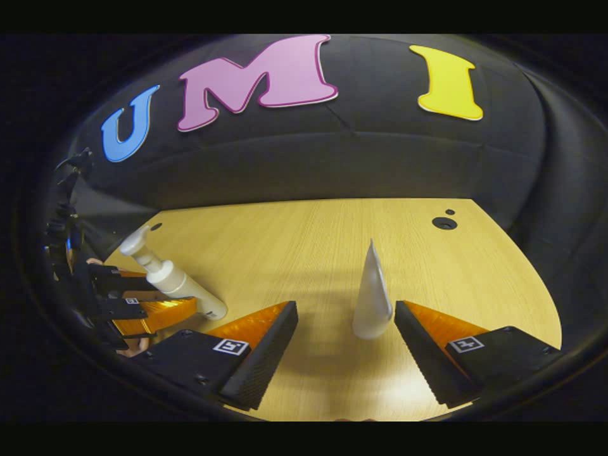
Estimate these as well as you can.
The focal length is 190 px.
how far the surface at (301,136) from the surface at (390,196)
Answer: 29.1 cm
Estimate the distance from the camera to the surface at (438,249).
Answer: 25.9 cm
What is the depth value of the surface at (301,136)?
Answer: 39.3 cm
